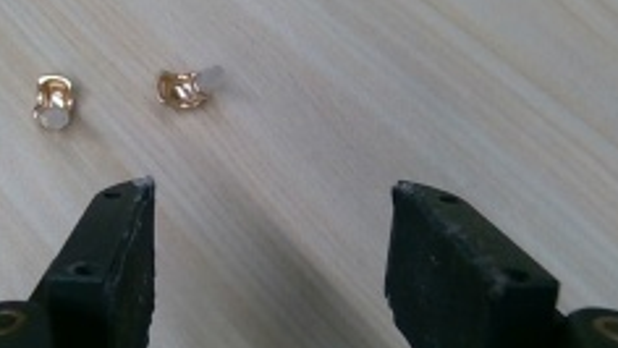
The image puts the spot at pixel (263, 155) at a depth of 14.6 cm.
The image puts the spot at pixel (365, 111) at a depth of 15.2 cm.
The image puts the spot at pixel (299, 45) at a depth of 15.4 cm.
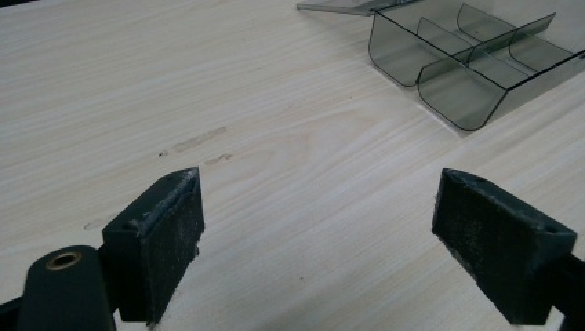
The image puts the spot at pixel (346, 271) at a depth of 16.2 cm.
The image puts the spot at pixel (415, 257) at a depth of 16.7 cm.
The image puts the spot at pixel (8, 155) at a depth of 21.0 cm.
